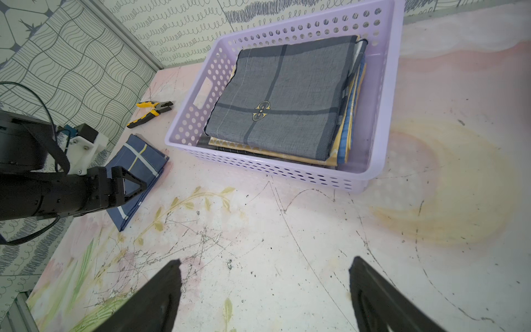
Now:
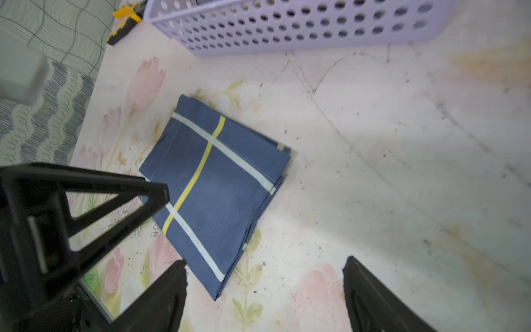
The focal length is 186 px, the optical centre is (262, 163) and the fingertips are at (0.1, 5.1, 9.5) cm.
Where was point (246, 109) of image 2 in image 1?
[234, 214]
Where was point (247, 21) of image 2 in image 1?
[239, 160]
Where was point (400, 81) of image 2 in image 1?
[341, 218]
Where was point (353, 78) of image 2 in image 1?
[311, 208]
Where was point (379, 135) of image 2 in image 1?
[327, 259]
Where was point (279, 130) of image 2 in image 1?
[258, 238]
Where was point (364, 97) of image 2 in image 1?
[318, 225]
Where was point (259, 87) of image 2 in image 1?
[245, 197]
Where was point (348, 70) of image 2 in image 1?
[308, 200]
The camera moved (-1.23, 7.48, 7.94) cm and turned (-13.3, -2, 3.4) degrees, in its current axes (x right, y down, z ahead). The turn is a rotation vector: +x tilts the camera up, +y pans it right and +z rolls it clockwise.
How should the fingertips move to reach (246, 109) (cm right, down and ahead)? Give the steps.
Match in image 1: (234, 214)
Lens distortion: small, but non-square pixels can throw off triangulation
Depth ≈ 25.2 cm
Right of the camera ≈ -2.2 cm
Down from the camera ≈ -6.7 cm
Offset = (right, down, depth) - fingertips = (-2.2, -6.7, 25.2) - (0.1, 5.1, 9.5) = (-2.3, -11.8, 15.7) cm
Between the fingers? no
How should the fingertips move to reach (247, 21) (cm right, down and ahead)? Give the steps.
Match in image 1: (239, 160)
Lens distortion: small, but non-square pixels can throw off triangulation
Depth ≈ 20.1 cm
Right of the camera ≈ -1.7 cm
Down from the camera ≈ -14.2 cm
Offset = (right, down, depth) - fingertips = (-1.7, -14.2, 20.1) - (0.1, 5.1, 9.5) = (-1.8, -19.3, 10.6) cm
Between the fingers? no
